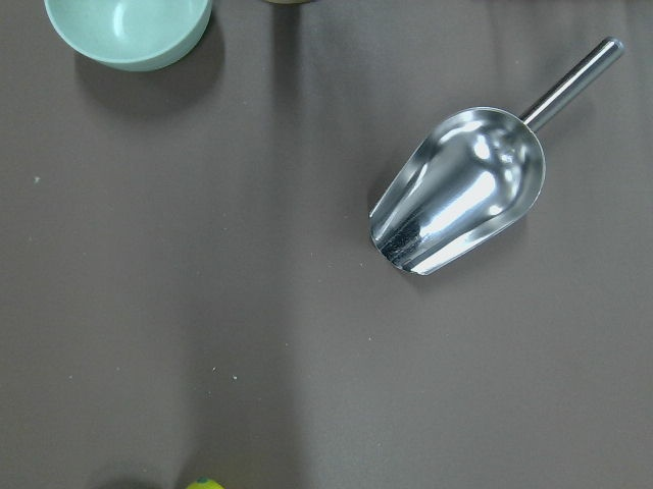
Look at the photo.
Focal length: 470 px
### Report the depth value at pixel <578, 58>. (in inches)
16.2 inches

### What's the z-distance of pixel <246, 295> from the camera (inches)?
15.8 inches

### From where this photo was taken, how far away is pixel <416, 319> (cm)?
39.6 centimetres

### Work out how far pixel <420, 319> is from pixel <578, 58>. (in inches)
10.5 inches

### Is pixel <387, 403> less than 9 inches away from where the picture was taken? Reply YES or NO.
NO

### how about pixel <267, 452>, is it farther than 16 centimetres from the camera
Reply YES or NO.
YES

